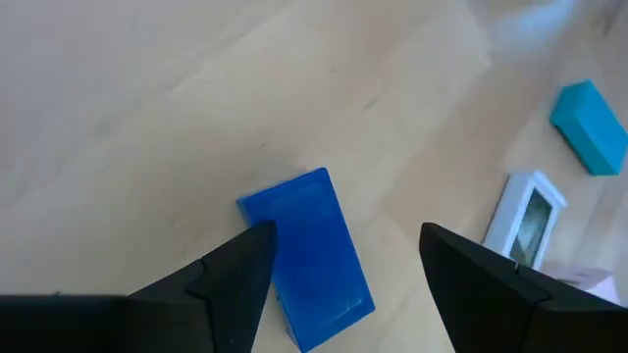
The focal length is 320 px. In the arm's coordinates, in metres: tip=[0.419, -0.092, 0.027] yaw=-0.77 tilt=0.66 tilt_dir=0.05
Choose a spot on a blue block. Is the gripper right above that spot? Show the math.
Blue block: pixel (309, 256)
Going straight down, the gripper lands at: (325, 233)
Offset right in the image ≈ -0.006 m
Offset up in the image ≈ -0.008 m
Image right, in the arm's axes = (cos(yaw), sin(yaw)) = (cos(-0.77), sin(-0.77)) = (0.718, -0.696)
Image up, in the arm's axes = (-sin(yaw), cos(yaw)) = (0.696, 0.718)
Move = offset right * image right + offset up * image up = -0.006 * (0.718, -0.696) + (-0.008) * (0.696, 0.718) = (-0.010, -0.002) m
Goal = tip + move = (0.419, -0.092) + (-0.010, -0.002) = (0.409, -0.094) m
Length of the move = sqrt((-0.010)^2 + (-0.002)^2) = 0.010 m
Lined up (within 0.02 m)? 0.010 < 0.02, so yes
